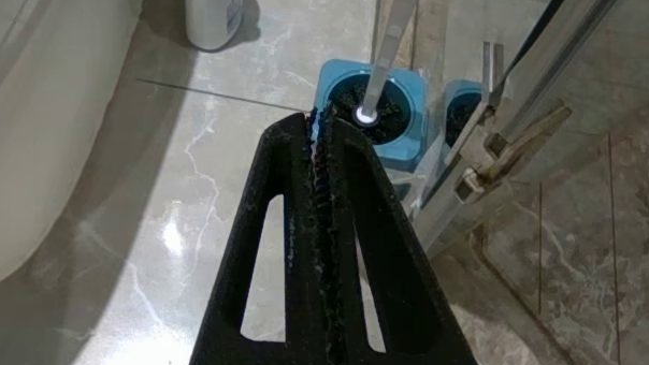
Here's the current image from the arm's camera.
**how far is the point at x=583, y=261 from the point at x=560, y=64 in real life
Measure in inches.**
17.0 in

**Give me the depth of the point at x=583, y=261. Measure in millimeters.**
763 mm

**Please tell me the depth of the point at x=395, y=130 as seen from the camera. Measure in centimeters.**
63.1 cm

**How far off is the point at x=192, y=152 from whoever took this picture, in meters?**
0.778 m

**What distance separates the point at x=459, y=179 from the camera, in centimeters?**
52.4 cm

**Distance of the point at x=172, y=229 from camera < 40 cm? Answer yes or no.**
no

